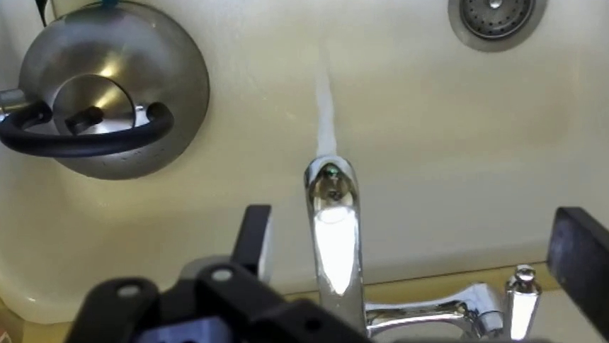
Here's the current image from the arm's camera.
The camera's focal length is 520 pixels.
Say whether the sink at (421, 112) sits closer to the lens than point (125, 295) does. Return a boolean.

False

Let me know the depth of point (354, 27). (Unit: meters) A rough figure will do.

0.60

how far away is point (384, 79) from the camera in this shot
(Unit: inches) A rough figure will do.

24

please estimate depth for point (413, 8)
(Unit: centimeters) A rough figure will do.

59

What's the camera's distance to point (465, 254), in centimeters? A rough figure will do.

54

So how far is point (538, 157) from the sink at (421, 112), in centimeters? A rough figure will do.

16

